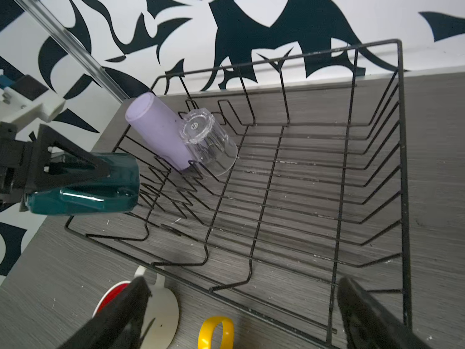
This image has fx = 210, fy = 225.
**How close are the fingertips to the yellow mug at (205,333), distance-wise, in mm? Tell me briefly.**
I estimate 167 mm.

**How close are the fingertips to the lilac tumbler at (152,119), distance-wise, in mm? Tell me briefly.**
I estimate 311 mm.

**How close are the fingertips to the dish rack at (258,234), distance-wise, in mm? Tell me briefly.**
I estimate 241 mm.

**How close are the fingertips to the dark green mug at (108,194), distance-wise, in mm? Tell me briefly.**
I estimate 241 mm.

